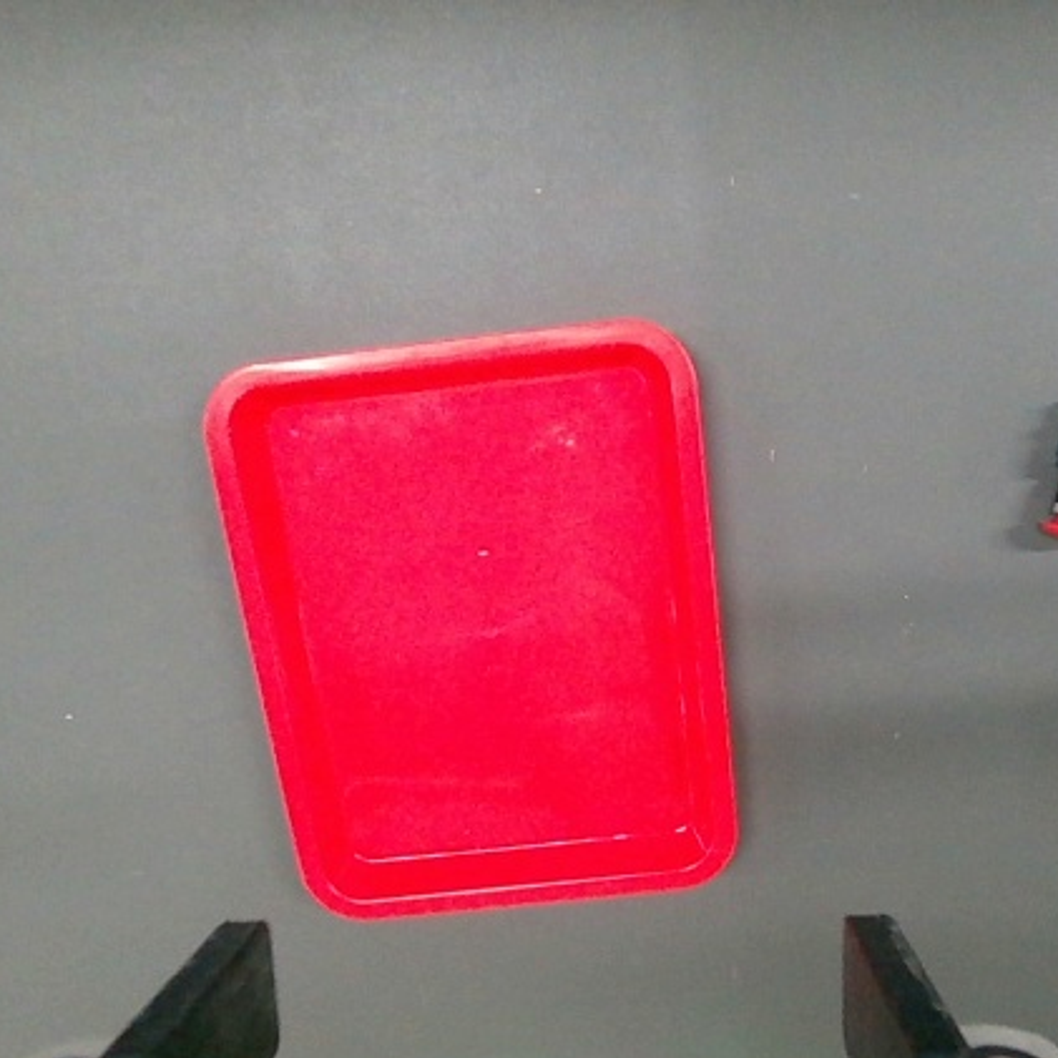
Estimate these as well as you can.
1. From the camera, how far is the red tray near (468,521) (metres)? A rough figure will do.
Maybe 0.56 m.
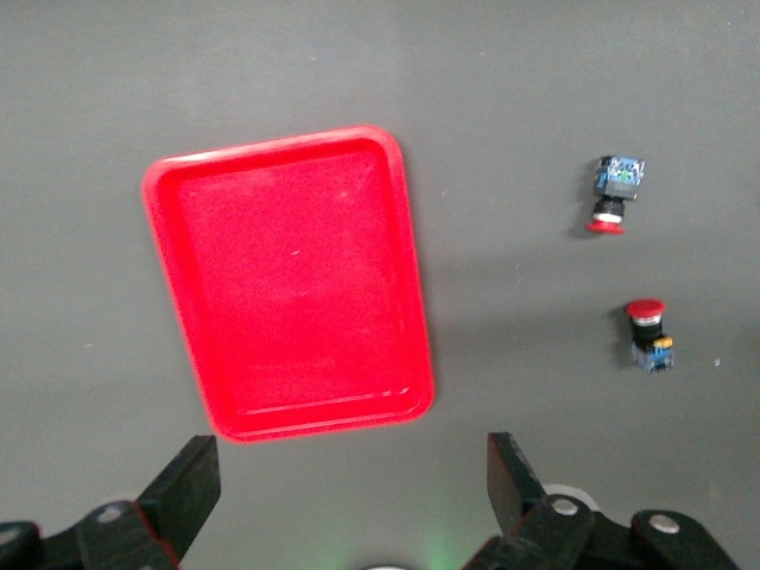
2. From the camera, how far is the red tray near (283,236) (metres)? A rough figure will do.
Maybe 0.51 m.
